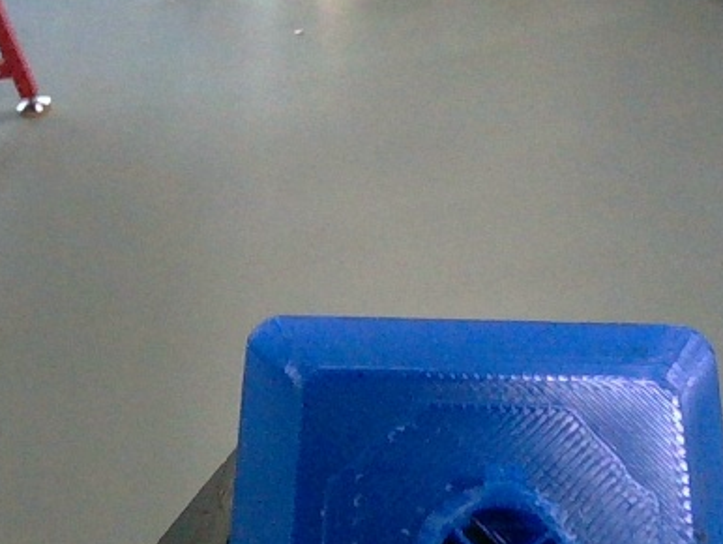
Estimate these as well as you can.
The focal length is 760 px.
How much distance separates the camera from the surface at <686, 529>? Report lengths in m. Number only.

0.063

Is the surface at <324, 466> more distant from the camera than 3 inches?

No.

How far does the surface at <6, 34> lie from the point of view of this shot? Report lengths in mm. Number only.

1798

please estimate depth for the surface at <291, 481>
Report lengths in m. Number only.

0.063

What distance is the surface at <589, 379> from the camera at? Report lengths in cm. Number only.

6.5

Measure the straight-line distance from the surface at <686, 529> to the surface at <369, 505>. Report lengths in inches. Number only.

1.1

